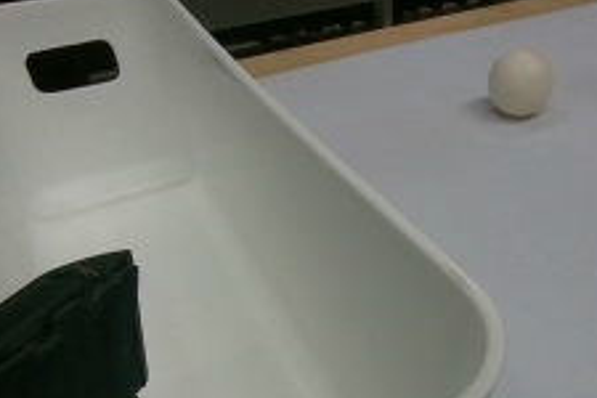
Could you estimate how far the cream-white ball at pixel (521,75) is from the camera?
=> Around 34.4cm
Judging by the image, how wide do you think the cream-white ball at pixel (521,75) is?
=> Around 3.9cm
